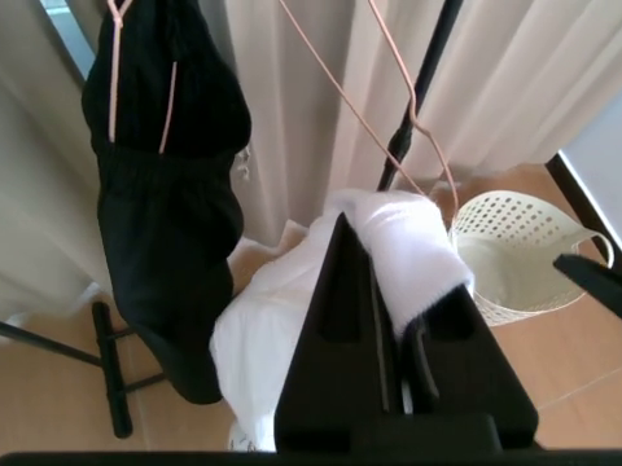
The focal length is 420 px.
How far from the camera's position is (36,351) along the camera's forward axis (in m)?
1.284

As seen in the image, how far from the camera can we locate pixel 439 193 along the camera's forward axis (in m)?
1.570

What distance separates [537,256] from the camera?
4.358 feet

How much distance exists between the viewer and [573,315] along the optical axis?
140.6cm

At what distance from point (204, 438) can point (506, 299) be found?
3.375ft

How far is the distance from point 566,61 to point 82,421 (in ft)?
5.192

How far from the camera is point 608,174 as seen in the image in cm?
136.3

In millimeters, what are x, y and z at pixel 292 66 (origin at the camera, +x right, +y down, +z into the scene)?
(-33, -305, 782)

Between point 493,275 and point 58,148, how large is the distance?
1.280 meters

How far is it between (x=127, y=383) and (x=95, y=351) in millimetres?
137

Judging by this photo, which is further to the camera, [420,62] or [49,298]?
[49,298]

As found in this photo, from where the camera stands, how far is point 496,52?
2.833 feet

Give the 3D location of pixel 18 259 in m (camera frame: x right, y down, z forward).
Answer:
(-0.643, 0.059, 0.992)

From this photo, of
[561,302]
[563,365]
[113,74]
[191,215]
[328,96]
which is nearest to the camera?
[113,74]

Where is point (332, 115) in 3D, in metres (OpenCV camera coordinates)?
(0.045, -0.240, 0.867)

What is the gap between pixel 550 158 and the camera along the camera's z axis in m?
1.620

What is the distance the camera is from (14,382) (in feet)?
4.067

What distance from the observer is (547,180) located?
1.628m

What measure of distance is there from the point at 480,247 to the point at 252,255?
0.792 metres

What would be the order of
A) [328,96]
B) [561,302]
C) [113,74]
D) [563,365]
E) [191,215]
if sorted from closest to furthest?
[113,74]
[191,215]
[328,96]
[561,302]
[563,365]

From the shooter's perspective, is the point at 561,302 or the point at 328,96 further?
the point at 561,302

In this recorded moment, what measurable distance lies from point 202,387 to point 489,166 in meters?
1.301

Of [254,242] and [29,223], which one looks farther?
[254,242]
